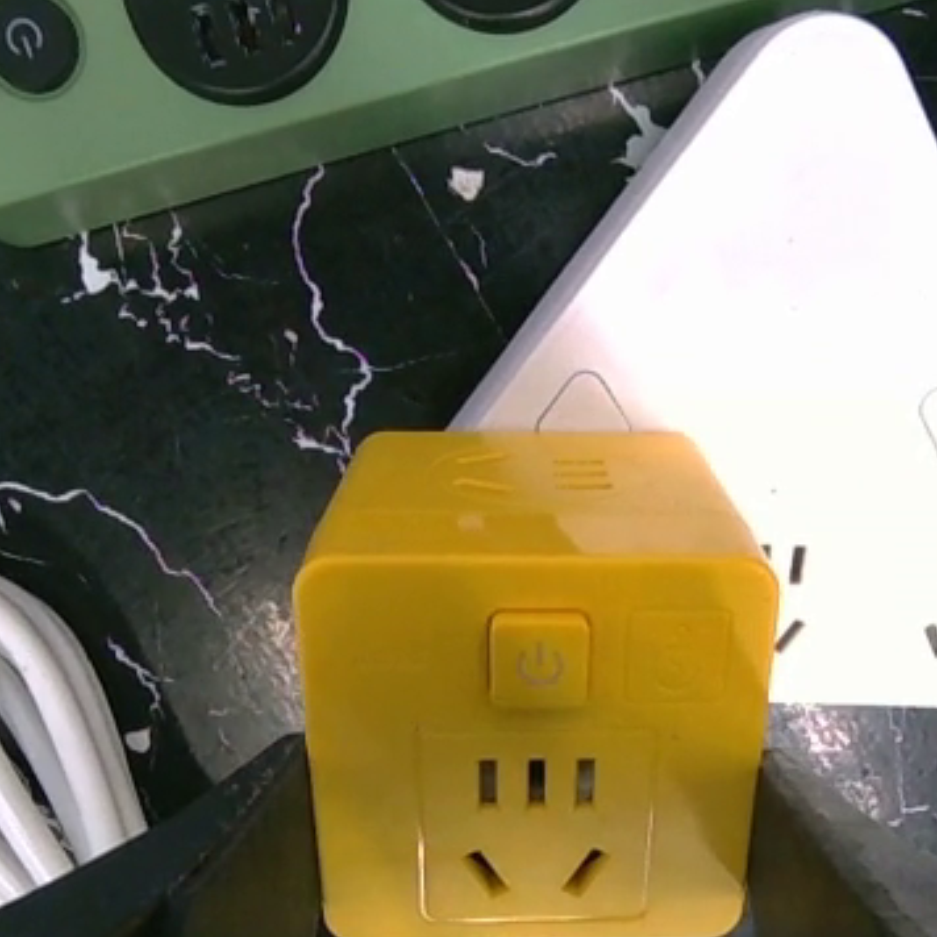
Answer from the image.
If a vertical line is drawn on the image halfway between the green power strip at (x=64, y=109) and the yellow cube socket at (x=538, y=614), is the green power strip at (x=64, y=109) to its left or right?
(a) left
(b) right
a
Sliding the green power strip at (x=64, y=109) straight sideways in the image until it meets the yellow cube socket at (x=538, y=614), which direction would it travel: right or left?
(a) left
(b) right
b
